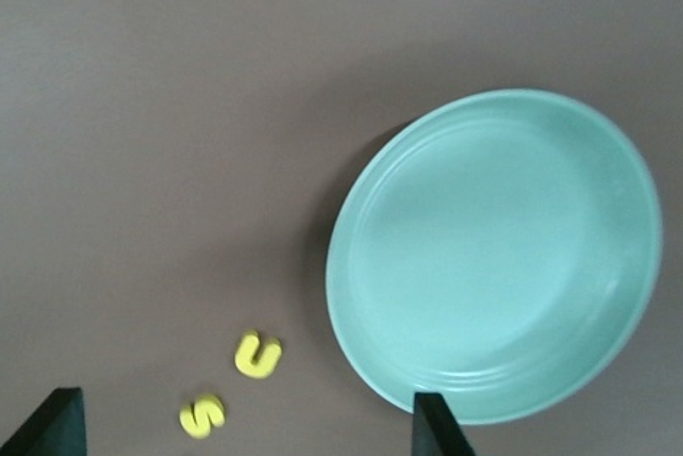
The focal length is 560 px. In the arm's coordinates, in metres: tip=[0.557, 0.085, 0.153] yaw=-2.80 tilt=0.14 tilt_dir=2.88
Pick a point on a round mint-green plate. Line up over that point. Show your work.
Round mint-green plate: at (495, 249)
Going straight down, the gripper lands at: (237, 251)
Offset right in the image: about 0.153 m
Offset up in the image: about -0.003 m
Image right, in the arm's axes = (cos(yaw), sin(yaw)) = (cos(-2.80), sin(-2.80)) = (-0.942, -0.335)
Image up, in the arm's axes = (-sin(yaw), cos(yaw)) = (0.335, -0.942)
Move = offset right * image right + offset up * image up = 0.153 * (-0.942, -0.335) + (-0.003) * (0.335, -0.942) = (-0.145, -0.048) m
New position = tip + move = (0.557, 0.085) + (-0.145, -0.048) = (0.412, 0.037) m
Distance to move = sqrt((-0.145)^2 + (-0.048)^2) = 0.153 m
Lined up before moving (within 0.02 m)? 0.153 >= 0.02, so no
